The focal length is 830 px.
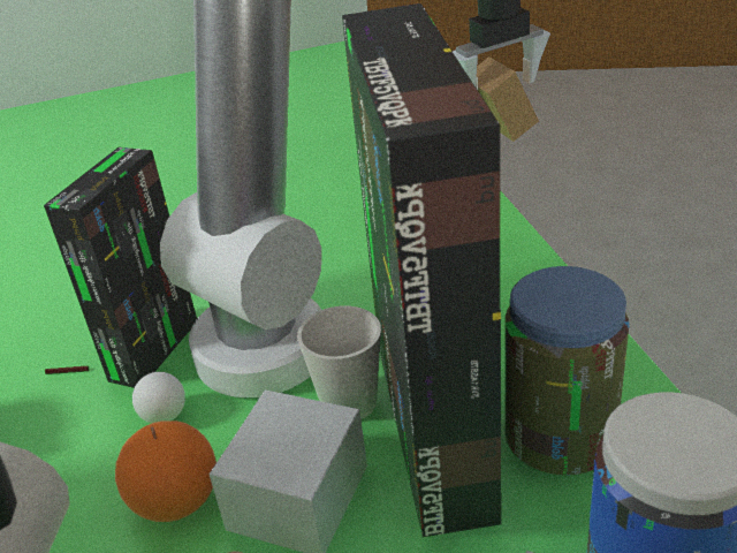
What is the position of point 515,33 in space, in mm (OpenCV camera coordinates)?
(154, -254, 877)

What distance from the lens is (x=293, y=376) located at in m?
0.697

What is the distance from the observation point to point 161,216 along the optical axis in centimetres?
71.7

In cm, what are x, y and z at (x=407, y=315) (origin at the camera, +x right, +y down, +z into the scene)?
(2.1, 2.1, 46.1)

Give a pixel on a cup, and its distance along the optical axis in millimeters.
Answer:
(346, 371), 627 millimeters

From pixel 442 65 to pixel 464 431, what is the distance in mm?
221

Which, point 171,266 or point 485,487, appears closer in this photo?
point 485,487

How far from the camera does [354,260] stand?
0.858 meters

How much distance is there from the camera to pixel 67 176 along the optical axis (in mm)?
1086

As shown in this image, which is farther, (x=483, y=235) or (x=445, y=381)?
(x=445, y=381)

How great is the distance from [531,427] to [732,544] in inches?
6.62

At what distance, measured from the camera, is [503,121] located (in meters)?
0.913

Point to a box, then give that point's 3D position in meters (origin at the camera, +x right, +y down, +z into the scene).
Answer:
(290, 471), at (-0.052, 0.130, 0.550)

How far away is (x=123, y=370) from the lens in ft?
2.345

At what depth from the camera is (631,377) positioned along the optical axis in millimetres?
682

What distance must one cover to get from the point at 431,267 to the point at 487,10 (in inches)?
19.55

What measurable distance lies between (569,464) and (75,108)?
0.996 metres

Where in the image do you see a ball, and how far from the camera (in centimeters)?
(158,398), 65.9 centimeters

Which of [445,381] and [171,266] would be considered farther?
[171,266]

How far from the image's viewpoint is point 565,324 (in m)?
0.534
